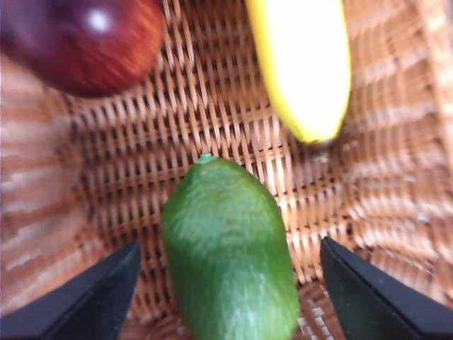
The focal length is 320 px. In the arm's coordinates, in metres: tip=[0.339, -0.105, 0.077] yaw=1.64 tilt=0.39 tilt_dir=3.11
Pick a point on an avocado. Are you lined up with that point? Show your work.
Avocado: at (230, 256)
Where the gripper would land: (234, 247)
Error right in the picture ≈ -0.002 m
Error up in the picture ≈ -0.002 m
Picture right, in the arm's axes = (cos(yaw), sin(yaw)) = (cos(1.64), sin(1.64)) = (-0.069, 0.998)
Picture up, in the arm's axes = (-sin(yaw), cos(yaw)) = (-0.998, -0.069)
Move = error right × picture right + error up × picture up = -0.002 × (-0.069, 0.998) + (-0.002) × (-0.998, -0.069) = (0.002, -0.002) m
Goal = tip + move = (0.339, -0.105) + (0.002, -0.002) = (0.341, -0.107) m
Length of the move = √(0.002² + (-0.002)²) = 0.003 m
Lined up (within 0.02 m)? 0.003 < 0.02, so yes
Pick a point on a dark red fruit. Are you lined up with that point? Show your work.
Dark red fruit: at (78, 42)
Where the gripper would land: (234, 247)
Error right in the picture ≈ -0.054 m
Error up in the picture ≈ 0.075 m
Picture right, in the arm's axes = (cos(yaw), sin(yaw)) = (cos(1.64), sin(1.64)) = (-0.069, 0.998)
Picture up, in the arm's axes = (-sin(yaw), cos(yaw)) = (-0.998, -0.069)
Move = error right × picture right + error up × picture up = -0.054 × (-0.069, 0.998) + 0.075 × (-0.998, -0.069) = (-0.071, -0.059) m
Goal = tip + move = (0.339, -0.105) + (-0.071, -0.059) = (0.268, -0.164) m
Length of the move = √((-0.071)² + (-0.059)²) = 0.092 m
Lined up (within 0.02 m)? 0.092 ≥ 0.02, so no
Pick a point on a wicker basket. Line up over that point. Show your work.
Wicker basket: at (213, 106)
Where the gripper would land: (234, 247)
Error right in the picture ≈ -0.008 m
Error up in the picture ≈ 0.066 m
Picture right, in the arm's axes = (cos(yaw), sin(yaw)) = (cos(1.64), sin(1.64)) = (-0.069, 0.998)
Picture up, in the arm's axes = (-sin(yaw), cos(yaw)) = (-0.998, -0.069)
Move = error right × picture right + error up × picture up = -0.008 × (-0.069, 0.998) + 0.066 × (-0.998, -0.069) = (-0.065, -0.013) m
Goal = tip + move = (0.339, -0.105) + (-0.065, -0.013) = (0.274, -0.118) m
Length of the move = √((-0.065)² + (-0.013)²) = 0.066 m
Lined up already (within 0.02 m)? 0.066 ≥ 0.02, so no
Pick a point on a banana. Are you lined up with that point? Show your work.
Banana: at (301, 64)
Where the gripper would land: (234, 247)
Error right in the picture ≈ 0.029 m
Error up in the picture ≈ 0.074 m
Picture right, in the arm's axes = (cos(yaw), sin(yaw)) = (cos(1.64), sin(1.64)) = (-0.069, 0.998)
Picture up, in the arm's axes = (-sin(yaw), cos(yaw)) = (-0.998, -0.069)
Move = error right × picture right + error up × picture up = 0.029 × (-0.069, 0.998) + 0.074 × (-0.998, -0.069) = (-0.076, 0.024) m
Goal = tip + move = (0.339, -0.105) + (-0.076, 0.024) = (0.263, -0.081) m
Length of the move = √((-0.076)² + 0.024²) = 0.080 m
Lined up (within 0.02 m)? 0.080 ≥ 0.02, so no
